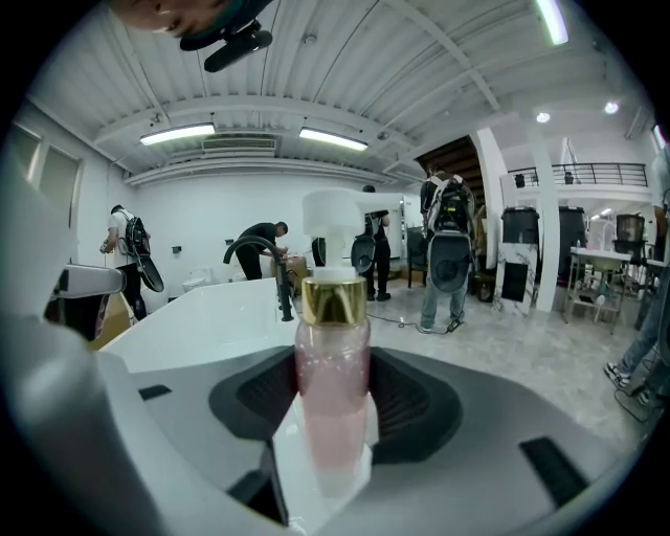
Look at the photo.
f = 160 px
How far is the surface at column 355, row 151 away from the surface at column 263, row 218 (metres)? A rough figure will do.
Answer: ~2.53 metres.
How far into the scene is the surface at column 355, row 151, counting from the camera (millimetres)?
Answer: ~3096 millimetres.
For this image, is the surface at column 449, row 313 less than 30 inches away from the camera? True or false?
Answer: False.
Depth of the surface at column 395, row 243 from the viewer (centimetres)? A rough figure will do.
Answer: ~492 centimetres.
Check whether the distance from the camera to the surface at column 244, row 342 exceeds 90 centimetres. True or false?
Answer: True.
